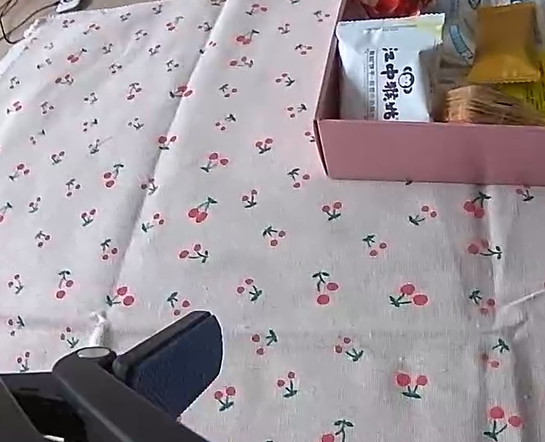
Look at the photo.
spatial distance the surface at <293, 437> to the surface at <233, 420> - 2.9cm
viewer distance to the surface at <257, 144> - 35.2cm
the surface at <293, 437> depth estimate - 24.5cm
